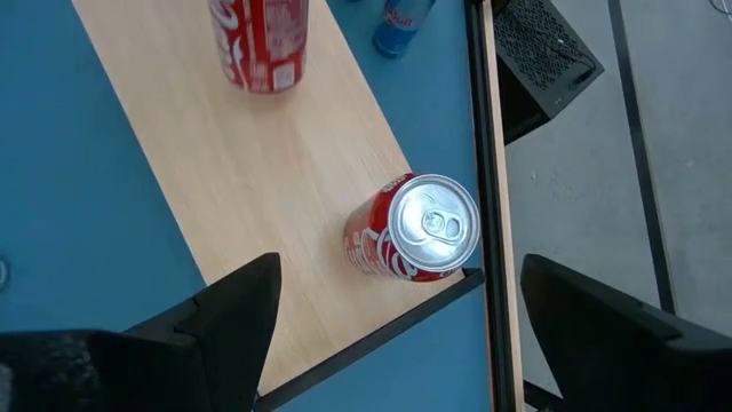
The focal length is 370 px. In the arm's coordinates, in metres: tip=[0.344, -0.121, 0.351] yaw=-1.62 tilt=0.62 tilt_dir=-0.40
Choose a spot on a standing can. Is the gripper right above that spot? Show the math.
Standing can: pixel (418, 230)
Where the gripper would land: (321, 283)
Gap right in the image ≈ 0.037 m
Gap up in the image ≈ 0.027 m
Image right, in the arm's axes = (cos(yaw), sin(yaw)) = (cos(-1.62), sin(-1.62)) = (-0.049, -0.999)
Image up, in the arm's axes = (-sin(yaw), cos(yaw)) = (0.999, -0.049)
Move = gap right × image right + gap up × image up = 0.037 × (-0.049, -0.999) + 0.027 × (0.999, -0.049) = (0.025, -0.038) m
Target = tip + move = (0.344, -0.121) + (0.025, -0.038) = (0.369, -0.159) m
Distance to move = √(0.025² + (-0.038)²) = 0.045 m
Lined up (within 0.02 m)? 0.045 ≥ 0.02, so no
